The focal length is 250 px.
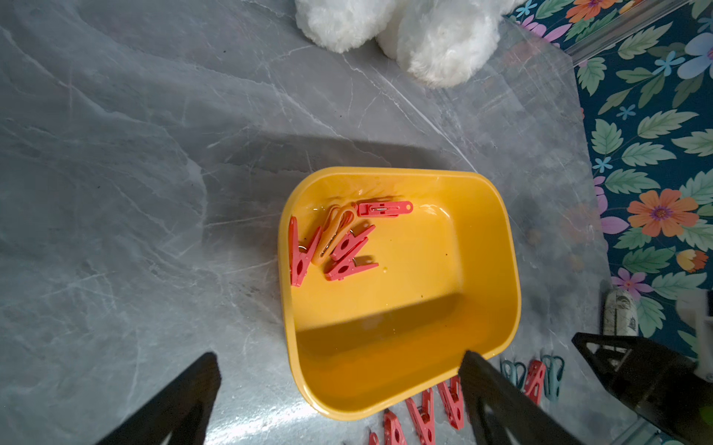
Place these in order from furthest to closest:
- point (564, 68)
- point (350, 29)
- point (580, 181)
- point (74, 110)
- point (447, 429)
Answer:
point (564, 68), point (580, 181), point (447, 429), point (350, 29), point (74, 110)

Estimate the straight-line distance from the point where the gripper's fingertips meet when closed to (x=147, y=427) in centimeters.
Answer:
6.0

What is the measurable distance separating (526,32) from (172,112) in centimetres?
63.3

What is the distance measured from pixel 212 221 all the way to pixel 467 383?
0.648 feet

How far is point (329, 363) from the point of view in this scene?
21.7 centimetres

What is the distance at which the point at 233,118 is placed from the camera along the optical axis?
22.1 cm

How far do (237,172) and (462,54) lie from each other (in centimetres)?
20.2

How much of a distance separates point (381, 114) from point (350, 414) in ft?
0.904

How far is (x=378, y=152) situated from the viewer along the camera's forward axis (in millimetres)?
286

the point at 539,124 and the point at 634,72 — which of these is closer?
the point at 539,124

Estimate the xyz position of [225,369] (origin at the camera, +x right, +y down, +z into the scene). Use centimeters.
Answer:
(-9.2, 10.5, 19.2)

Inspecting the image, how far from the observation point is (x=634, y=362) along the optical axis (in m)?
0.232

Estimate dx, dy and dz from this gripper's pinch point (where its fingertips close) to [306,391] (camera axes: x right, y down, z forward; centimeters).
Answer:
(-2.3, 4.4, 5.4)

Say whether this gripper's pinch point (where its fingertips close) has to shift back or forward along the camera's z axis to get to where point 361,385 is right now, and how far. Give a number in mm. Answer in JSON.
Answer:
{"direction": "forward", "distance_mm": 99}

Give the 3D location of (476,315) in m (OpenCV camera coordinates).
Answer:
(0.141, 0.093, 0.267)

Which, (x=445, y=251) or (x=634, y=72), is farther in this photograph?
(x=634, y=72)

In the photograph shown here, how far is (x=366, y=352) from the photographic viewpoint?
23.3 cm

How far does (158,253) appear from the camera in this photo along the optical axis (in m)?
0.184

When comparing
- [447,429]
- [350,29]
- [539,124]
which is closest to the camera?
[350,29]

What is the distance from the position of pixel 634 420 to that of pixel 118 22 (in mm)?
896

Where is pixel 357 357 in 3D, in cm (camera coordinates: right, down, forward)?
(1.1, 11.4, 22.7)

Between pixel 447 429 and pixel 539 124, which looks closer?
pixel 447 429

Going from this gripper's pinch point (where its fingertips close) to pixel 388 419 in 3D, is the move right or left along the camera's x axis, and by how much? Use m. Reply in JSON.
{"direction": "right", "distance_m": 0.041}

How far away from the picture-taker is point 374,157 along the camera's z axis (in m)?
0.282

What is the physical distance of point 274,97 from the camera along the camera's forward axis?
24.1cm

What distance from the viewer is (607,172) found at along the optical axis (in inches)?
21.42

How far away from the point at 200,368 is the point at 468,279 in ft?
0.929
